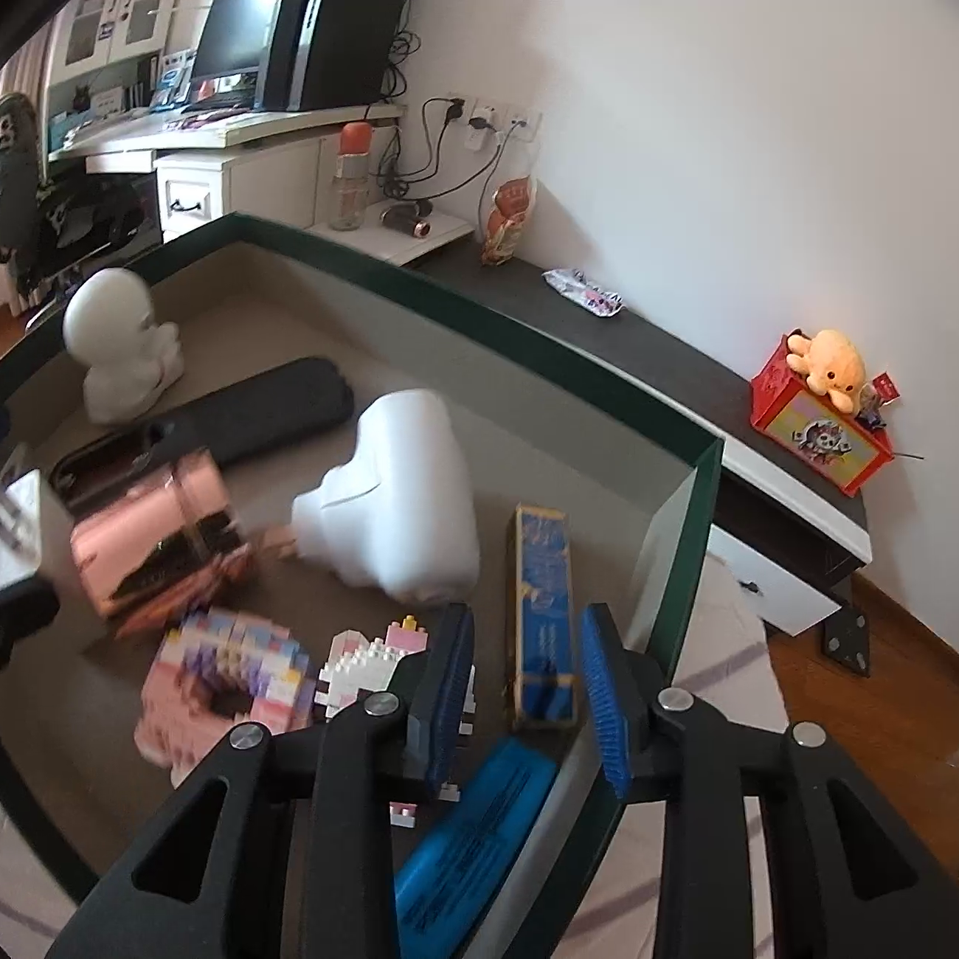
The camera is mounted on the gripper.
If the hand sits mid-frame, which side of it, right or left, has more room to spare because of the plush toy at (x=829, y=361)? left
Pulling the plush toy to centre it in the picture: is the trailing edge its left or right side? right
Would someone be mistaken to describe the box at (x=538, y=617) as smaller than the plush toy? no
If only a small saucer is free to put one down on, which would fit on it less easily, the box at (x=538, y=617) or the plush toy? the plush toy
